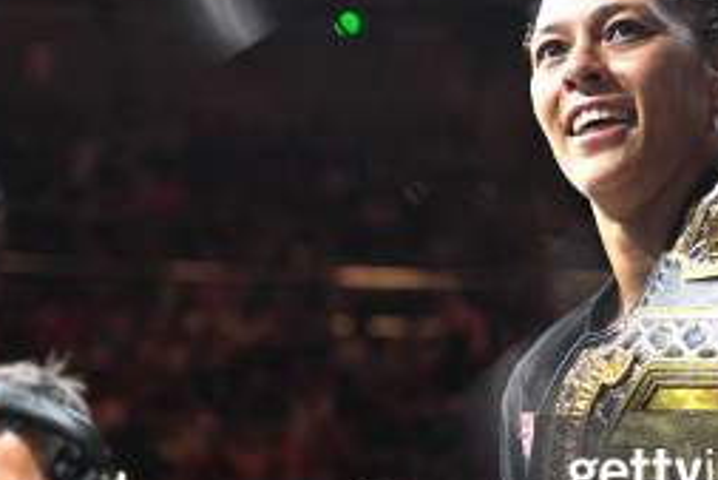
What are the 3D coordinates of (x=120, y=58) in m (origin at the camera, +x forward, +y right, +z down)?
(3.02, -0.39, -0.30)

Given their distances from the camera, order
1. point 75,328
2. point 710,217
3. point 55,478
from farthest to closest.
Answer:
point 75,328 → point 55,478 → point 710,217

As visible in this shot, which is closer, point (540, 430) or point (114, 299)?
point (540, 430)

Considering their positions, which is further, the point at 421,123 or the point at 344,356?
the point at 344,356

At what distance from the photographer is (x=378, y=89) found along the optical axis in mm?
2958

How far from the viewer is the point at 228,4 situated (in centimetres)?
284

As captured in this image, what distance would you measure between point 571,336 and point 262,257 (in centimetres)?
116

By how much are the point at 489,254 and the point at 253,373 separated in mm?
833

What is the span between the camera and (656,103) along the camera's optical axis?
2041 mm

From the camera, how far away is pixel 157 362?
3.35 metres

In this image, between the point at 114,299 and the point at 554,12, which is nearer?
the point at 554,12

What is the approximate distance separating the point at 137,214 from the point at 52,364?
693 mm

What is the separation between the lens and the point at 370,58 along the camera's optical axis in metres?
2.92

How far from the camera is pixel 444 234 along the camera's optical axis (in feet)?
9.88

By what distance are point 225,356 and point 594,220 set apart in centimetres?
131

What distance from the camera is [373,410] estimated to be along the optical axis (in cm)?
312

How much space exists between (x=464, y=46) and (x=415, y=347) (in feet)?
2.15

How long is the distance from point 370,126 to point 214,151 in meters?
0.28

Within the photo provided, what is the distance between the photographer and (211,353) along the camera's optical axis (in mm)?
3386

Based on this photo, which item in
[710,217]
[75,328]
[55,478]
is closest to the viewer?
[710,217]

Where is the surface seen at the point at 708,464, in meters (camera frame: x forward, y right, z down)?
(1.94, 0.37, 0.24)

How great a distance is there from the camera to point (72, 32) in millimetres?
2925

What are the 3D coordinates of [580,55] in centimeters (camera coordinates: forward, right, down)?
(207, 25, -21)
